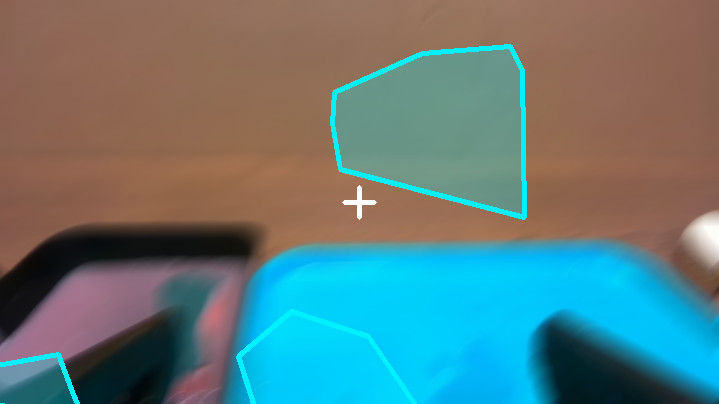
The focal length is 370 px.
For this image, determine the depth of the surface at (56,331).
I'd say 11 in.

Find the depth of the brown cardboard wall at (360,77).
Depth: 22 in.

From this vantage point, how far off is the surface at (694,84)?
I'd say 26 in.

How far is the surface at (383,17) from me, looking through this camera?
Around 21 in.

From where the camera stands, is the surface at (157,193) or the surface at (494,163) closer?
The surface at (157,193) is closest.

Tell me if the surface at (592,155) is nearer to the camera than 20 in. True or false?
False.

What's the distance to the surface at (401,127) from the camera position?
About 24 in.

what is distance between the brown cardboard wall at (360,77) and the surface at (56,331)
Around 19 in, point to point.

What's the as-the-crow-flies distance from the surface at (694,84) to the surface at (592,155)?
About 8 in.

